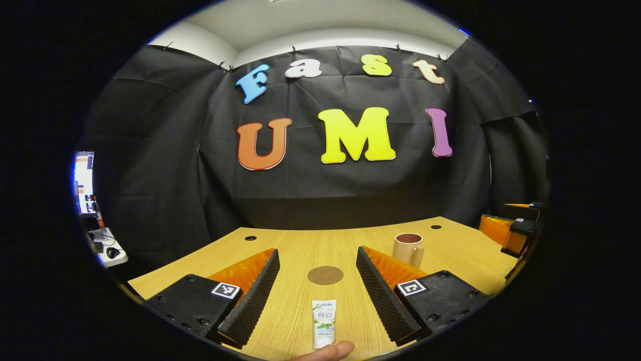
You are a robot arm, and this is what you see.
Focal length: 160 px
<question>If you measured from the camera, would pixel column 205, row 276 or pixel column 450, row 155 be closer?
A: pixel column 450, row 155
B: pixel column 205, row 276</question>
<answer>B: pixel column 205, row 276</answer>
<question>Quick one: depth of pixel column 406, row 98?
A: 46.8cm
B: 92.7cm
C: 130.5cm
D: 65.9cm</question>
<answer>D: 65.9cm</answer>
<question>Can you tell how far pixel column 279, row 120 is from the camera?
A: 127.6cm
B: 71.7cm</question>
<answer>B: 71.7cm</answer>
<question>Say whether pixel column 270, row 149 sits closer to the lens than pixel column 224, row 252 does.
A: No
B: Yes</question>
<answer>A: No</answer>
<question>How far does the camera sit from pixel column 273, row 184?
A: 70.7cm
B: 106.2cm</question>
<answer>A: 70.7cm</answer>
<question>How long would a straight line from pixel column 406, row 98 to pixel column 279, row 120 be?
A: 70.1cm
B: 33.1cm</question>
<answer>A: 70.1cm</answer>
